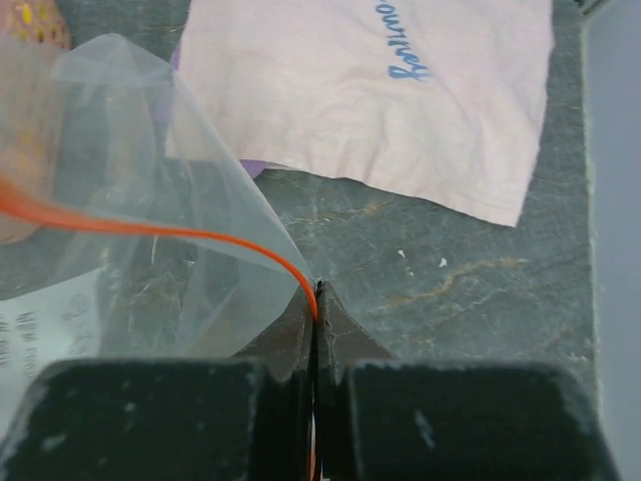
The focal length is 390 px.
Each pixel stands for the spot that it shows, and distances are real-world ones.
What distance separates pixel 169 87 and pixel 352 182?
0.210 m

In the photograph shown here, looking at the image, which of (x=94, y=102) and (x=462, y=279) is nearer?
(x=94, y=102)

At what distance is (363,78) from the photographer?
1.371 ft

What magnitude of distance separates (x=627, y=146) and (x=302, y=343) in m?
0.547

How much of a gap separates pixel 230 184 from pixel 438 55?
273 mm

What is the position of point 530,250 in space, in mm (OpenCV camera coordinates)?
(236, 9, 436)

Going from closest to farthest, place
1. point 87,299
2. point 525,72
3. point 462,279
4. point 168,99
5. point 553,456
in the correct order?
point 553,456, point 87,299, point 168,99, point 462,279, point 525,72

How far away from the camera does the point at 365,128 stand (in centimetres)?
41.3

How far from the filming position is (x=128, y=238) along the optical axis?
36.1 cm

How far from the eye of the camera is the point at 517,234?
1.435ft

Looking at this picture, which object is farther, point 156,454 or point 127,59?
point 127,59

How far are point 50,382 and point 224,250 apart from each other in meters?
0.345

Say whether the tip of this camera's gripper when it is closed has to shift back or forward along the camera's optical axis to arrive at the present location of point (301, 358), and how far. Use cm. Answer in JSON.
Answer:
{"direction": "back", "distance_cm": 7.0}

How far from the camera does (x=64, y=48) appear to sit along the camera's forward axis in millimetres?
367

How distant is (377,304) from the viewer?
0.394 metres

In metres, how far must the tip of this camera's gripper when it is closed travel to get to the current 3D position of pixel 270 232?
0.243

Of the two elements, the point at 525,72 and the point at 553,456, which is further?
the point at 525,72

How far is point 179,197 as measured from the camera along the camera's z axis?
37.3 cm

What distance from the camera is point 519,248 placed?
435mm

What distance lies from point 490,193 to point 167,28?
39.2 centimetres

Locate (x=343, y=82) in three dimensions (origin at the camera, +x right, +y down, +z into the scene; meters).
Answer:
(0.024, -0.170, 0.416)

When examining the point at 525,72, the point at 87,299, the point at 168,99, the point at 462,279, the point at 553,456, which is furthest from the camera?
the point at 525,72

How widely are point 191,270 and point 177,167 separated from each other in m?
0.100

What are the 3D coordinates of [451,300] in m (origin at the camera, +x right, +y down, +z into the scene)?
(0.137, 0.061, 0.409)

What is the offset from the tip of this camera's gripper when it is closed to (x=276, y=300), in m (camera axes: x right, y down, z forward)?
(-0.039, 0.038, 0.221)

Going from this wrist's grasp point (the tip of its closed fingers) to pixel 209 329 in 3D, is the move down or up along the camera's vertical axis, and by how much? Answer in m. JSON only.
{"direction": "down", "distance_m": 0.063}

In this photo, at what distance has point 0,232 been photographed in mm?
342
